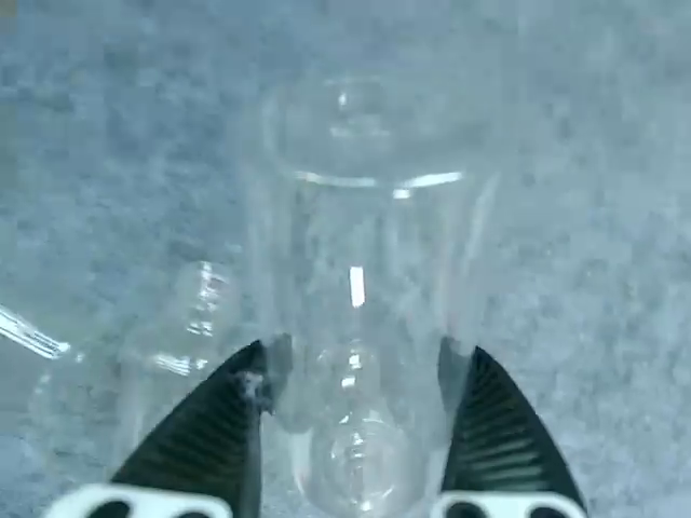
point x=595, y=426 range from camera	0.187 m
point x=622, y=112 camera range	0.143 m
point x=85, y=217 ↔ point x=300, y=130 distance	0.077 m
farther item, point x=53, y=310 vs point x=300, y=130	point x=53, y=310
